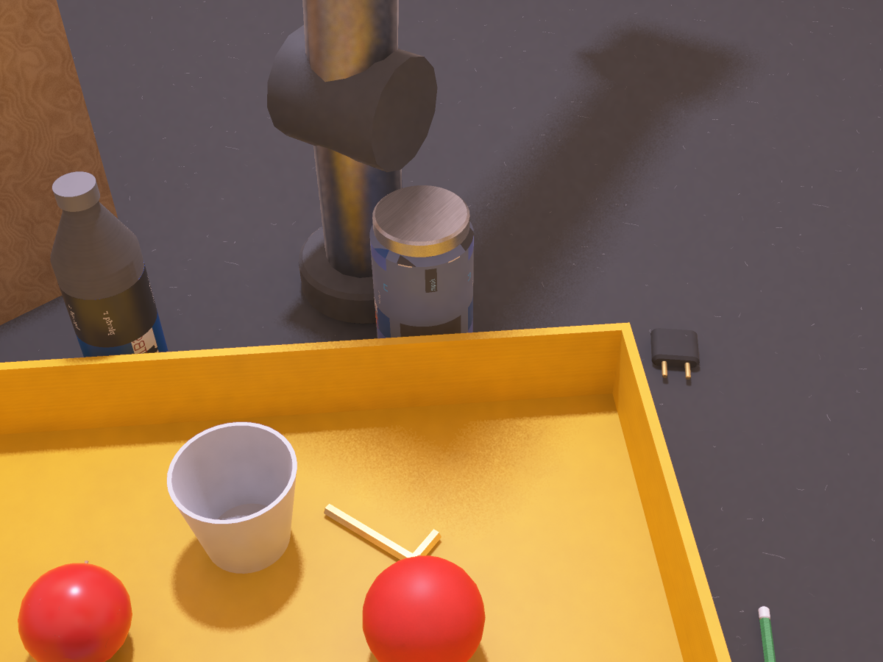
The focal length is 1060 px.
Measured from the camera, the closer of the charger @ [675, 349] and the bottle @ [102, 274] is the bottle.
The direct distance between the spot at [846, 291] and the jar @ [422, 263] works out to 41.3cm.
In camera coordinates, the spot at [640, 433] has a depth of 77.6cm.
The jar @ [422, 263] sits 79.4cm from the camera.
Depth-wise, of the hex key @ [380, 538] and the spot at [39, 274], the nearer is the hex key @ [380, 538].
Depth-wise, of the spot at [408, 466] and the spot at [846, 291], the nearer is the spot at [408, 466].
